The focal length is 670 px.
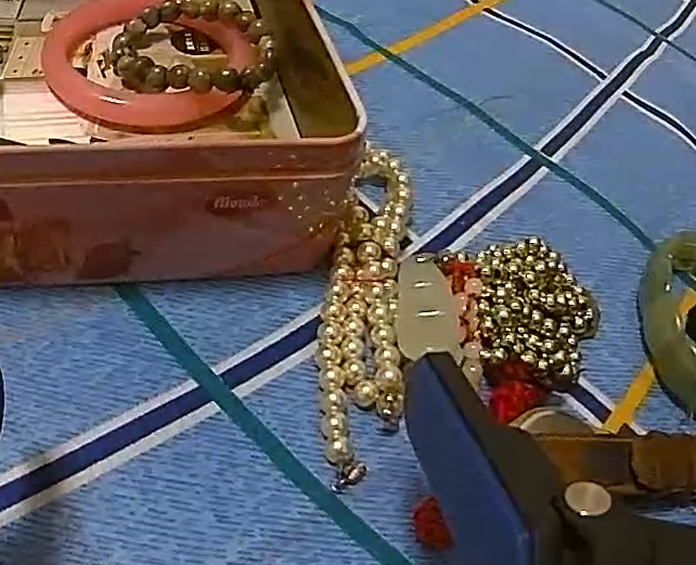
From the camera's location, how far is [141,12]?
0.745 ft

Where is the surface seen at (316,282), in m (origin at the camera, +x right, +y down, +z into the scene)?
(-0.009, 0.000, 0.188)

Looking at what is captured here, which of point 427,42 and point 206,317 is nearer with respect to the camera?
point 206,317

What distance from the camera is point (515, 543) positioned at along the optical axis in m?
0.079

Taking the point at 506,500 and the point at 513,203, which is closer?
the point at 506,500

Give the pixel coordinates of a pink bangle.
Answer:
(72, 77)

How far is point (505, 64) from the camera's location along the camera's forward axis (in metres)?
0.279

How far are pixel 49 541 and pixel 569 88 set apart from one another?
26.3 centimetres

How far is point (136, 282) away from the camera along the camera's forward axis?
6.79 inches

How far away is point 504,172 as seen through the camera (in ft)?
0.772

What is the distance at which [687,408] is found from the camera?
0.620ft

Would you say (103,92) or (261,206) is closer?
(261,206)

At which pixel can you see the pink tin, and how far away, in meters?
(0, 226), 0.141 meters

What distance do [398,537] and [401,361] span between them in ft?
0.152

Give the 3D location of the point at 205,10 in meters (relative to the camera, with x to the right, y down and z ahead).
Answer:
(-0.051, -0.101, 0.230)

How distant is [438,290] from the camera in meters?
0.186

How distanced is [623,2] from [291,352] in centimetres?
30.2

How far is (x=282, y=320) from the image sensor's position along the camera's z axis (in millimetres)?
178

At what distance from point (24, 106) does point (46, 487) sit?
0.132 meters
